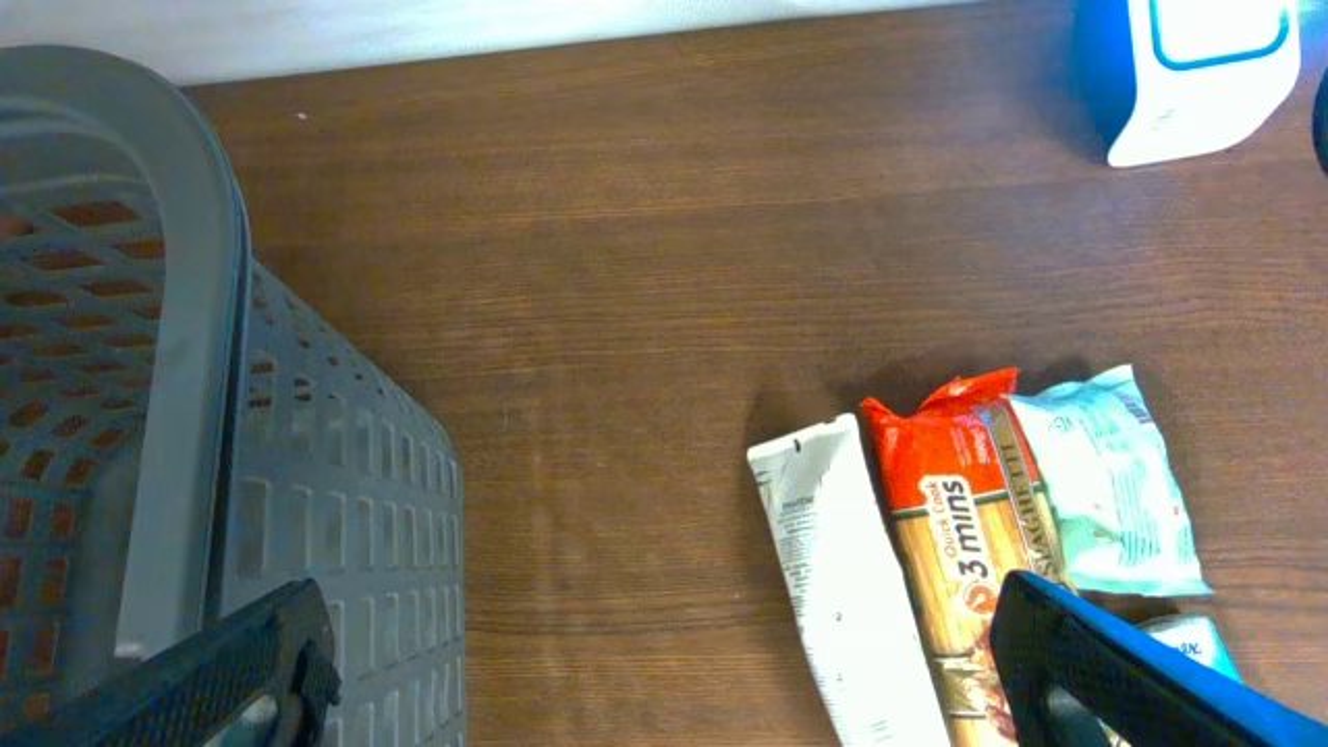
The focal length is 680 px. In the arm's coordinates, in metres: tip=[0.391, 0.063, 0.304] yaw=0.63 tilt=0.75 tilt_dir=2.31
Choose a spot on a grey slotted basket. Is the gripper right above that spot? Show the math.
Grey slotted basket: at (173, 362)
Spot straight below the gripper: (720, 585)
Gap right in the image ≈ -0.113 m
Gap up in the image ≈ 0.049 m
Image right, in the arm's axes = (cos(yaw), sin(yaw)) = (cos(0.63), sin(0.63)) = (0.808, 0.589)
Image up, in the arm's axes = (-sin(yaw), cos(yaw)) = (-0.589, 0.808)
Move = gap right * image right + gap up * image up = -0.113 * (0.808, 0.589) + 0.049 * (-0.589, 0.808) = (-0.120, -0.027) m
Goal = tip + move = (0.391, 0.063) + (-0.120, -0.027) = (0.271, 0.036) m
Length of the move = sqrt((-0.120)^2 + (-0.027)^2) = 0.123 m
Lined up (within 0.02 m)? 0.123 >= 0.02, so no
